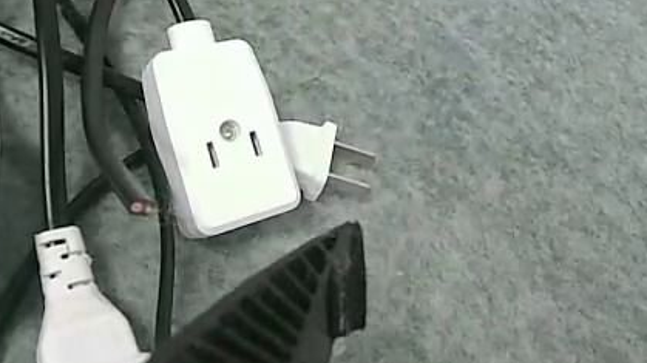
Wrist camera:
To get the single-outlet socket centred in the shot as soon as possible, should the camera turn right or left?
Left
Starting from the centre of the picture, which direction leads toward the loose plug seen at (76,331), left or right?
Left
Which way, right or left, should the view swing so the shot moves off the loose plug seen at (76,331) and onto the single-outlet socket?
Right
